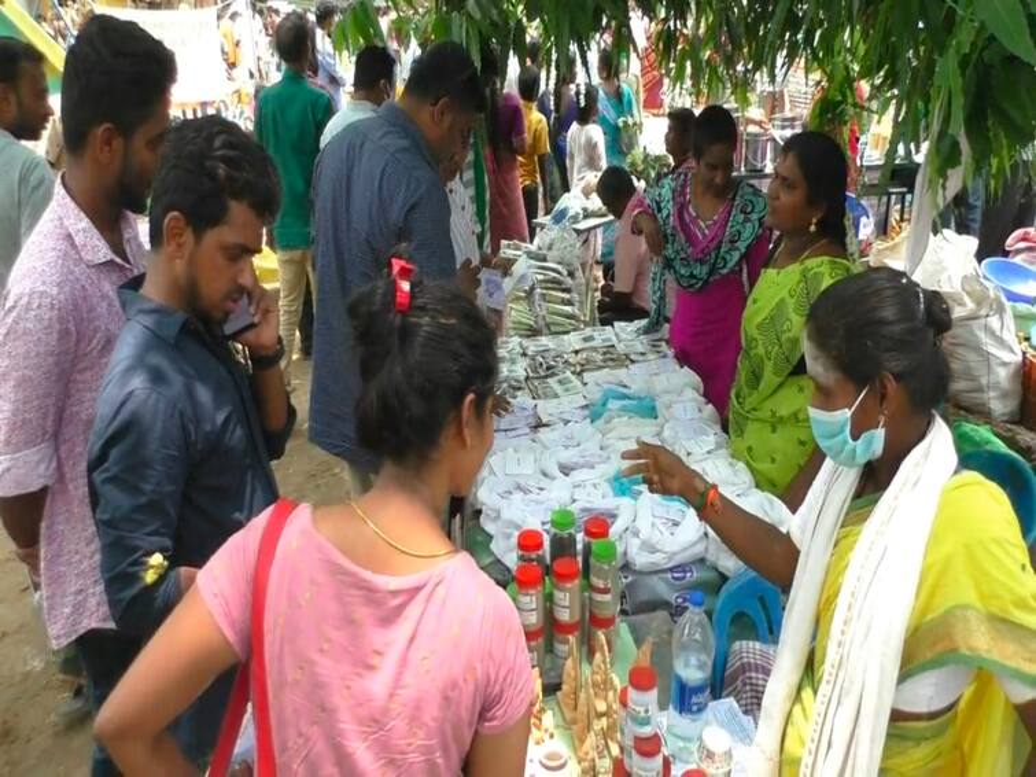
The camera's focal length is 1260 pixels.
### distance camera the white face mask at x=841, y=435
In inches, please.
72.5 in.

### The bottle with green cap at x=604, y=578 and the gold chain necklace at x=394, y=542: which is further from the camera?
The bottle with green cap.

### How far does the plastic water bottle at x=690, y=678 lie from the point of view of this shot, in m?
2.118 m.

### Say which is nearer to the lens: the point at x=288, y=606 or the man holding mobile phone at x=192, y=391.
The point at x=288, y=606.

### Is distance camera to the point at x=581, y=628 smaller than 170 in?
Yep.

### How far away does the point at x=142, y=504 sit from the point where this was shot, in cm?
174.7 cm.

